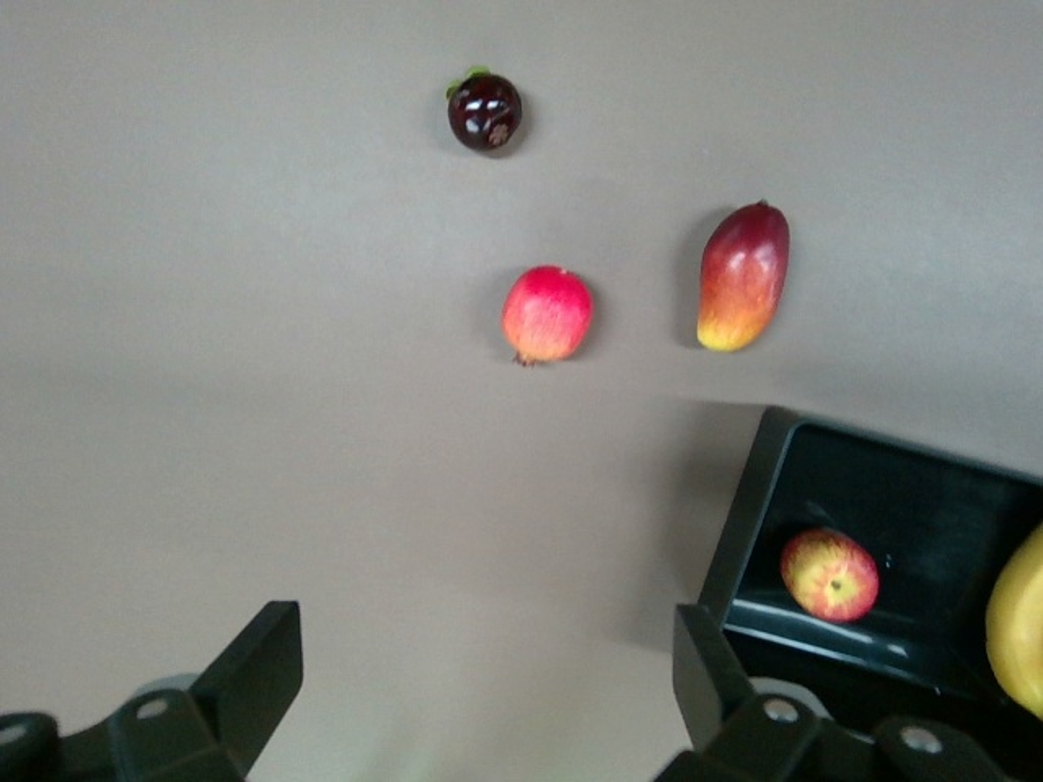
From the gripper camera's point of view, where exactly is the apple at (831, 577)? Please answer with x, y, z in mm using the axes x forward, y right, z up.
[523, 254, -150]
Report the vector from the camera to the banana as three numbers in mm, with axes x forward, y right, z up.
[535, 418, -174]
